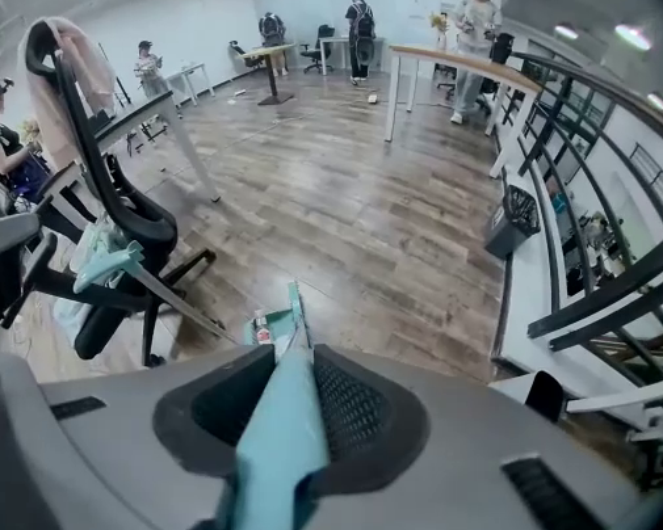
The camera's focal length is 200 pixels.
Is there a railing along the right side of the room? Yes, there is a railing.
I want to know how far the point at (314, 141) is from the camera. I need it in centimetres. 155.8 centimetres
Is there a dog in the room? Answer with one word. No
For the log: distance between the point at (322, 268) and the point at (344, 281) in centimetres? 12.6 centimetres
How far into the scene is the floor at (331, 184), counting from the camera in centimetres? 126.3 centimetres
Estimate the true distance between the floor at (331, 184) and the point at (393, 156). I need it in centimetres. 60.2 centimetres
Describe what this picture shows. A gripper holds a teal-handled tool above a wood-look floor in a room with tables, office chairs and several people in the background.
